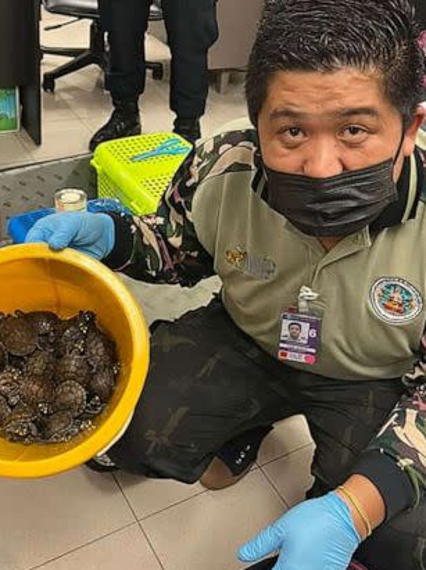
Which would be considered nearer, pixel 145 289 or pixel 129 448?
pixel 129 448

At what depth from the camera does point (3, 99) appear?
2.56m

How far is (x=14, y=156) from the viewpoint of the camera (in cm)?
247

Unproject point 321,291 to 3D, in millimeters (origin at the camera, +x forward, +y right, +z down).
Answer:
(1078, 176, 11)

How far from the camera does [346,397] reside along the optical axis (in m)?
1.19

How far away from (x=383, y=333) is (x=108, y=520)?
2.26 feet

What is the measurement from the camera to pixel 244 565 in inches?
51.7

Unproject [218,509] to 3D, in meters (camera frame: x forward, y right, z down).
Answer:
(1.41, 0.01, 0.47)

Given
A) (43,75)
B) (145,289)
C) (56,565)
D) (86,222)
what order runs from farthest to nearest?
(43,75) → (145,289) → (56,565) → (86,222)

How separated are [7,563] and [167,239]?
2.24 feet

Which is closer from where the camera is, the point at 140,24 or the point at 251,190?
the point at 251,190

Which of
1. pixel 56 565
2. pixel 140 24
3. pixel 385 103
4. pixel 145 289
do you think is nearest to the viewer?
pixel 385 103

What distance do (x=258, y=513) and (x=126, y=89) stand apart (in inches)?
65.8

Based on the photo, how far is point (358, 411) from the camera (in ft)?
3.86

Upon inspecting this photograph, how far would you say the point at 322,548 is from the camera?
2.88ft

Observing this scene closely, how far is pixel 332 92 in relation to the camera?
810 millimetres

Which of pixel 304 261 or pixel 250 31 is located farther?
pixel 250 31

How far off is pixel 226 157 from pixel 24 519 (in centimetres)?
82

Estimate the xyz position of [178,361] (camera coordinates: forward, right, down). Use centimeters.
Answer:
(124, -7, 14)

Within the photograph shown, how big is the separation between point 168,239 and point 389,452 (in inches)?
21.0

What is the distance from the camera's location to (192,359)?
125cm

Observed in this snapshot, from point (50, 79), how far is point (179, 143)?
1247 millimetres

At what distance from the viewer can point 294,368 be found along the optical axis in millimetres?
1225
